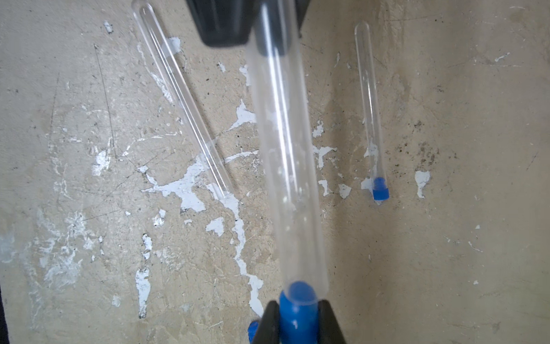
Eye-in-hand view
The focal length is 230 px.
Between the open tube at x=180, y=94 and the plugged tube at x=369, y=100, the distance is 17.5 cm.
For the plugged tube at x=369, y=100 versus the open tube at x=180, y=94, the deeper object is the plugged tube.
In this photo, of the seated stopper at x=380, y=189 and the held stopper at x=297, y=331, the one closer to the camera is the held stopper.
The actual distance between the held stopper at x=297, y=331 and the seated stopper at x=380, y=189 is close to 18.5 cm.
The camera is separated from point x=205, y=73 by 20.3 cm.
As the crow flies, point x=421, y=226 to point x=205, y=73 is 27.1 cm.
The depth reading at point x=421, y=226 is 25.6 cm.
